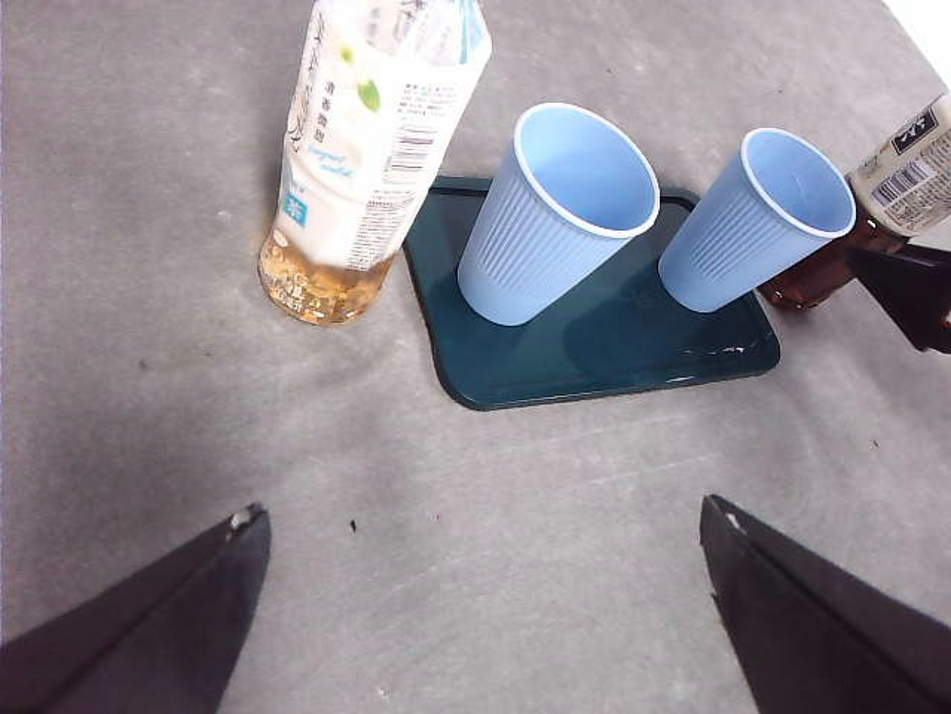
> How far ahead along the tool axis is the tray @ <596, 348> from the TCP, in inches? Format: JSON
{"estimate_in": 11.6}
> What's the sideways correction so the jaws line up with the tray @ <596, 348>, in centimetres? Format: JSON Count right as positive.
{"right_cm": 6.8}
